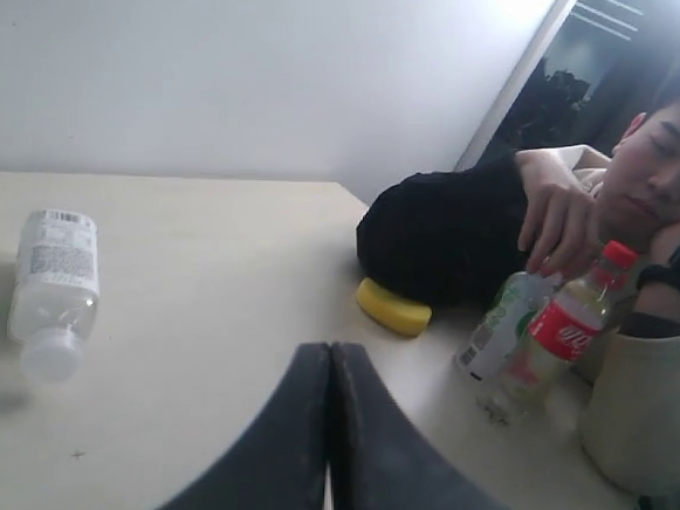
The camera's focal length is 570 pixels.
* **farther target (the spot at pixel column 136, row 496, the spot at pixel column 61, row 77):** spot at pixel column 61, row 77
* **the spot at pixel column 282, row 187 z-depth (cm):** 100.5
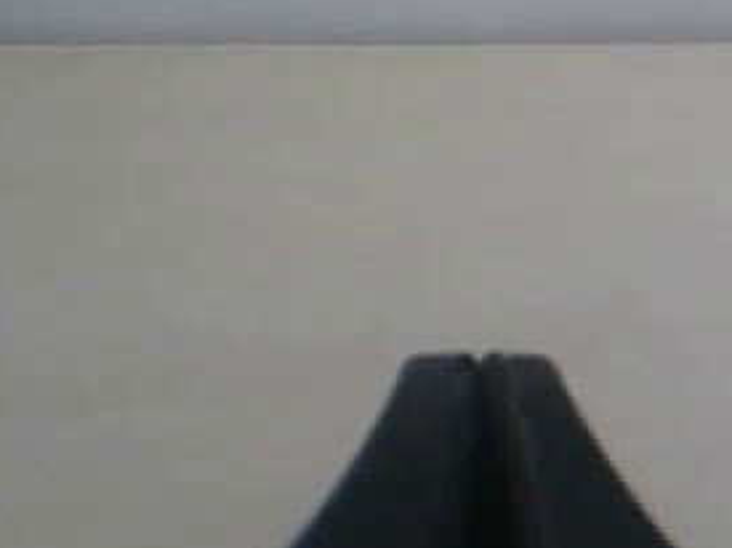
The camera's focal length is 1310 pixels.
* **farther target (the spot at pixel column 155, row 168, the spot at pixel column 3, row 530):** spot at pixel column 155, row 168
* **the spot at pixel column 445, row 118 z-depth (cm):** 65.4
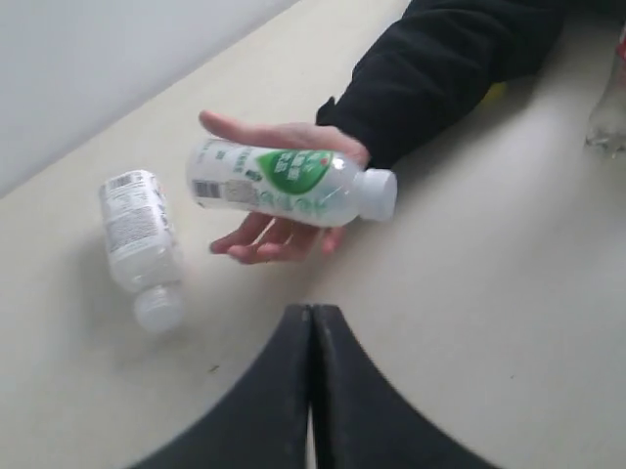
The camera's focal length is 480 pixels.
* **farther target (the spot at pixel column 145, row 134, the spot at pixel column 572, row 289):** spot at pixel column 145, row 134
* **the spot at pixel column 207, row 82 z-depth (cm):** 71.4
